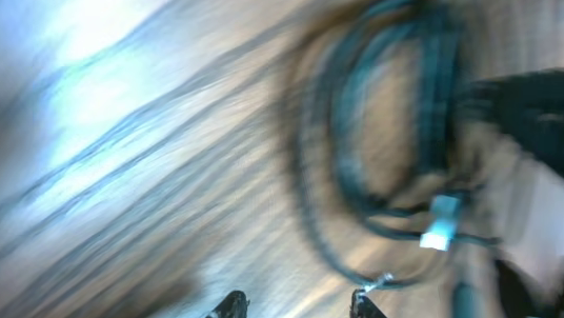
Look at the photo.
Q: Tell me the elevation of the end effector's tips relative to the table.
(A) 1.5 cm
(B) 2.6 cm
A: B
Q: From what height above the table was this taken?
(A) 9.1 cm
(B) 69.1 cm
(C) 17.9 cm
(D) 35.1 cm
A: A
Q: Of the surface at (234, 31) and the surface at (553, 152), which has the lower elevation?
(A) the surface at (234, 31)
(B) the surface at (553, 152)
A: A
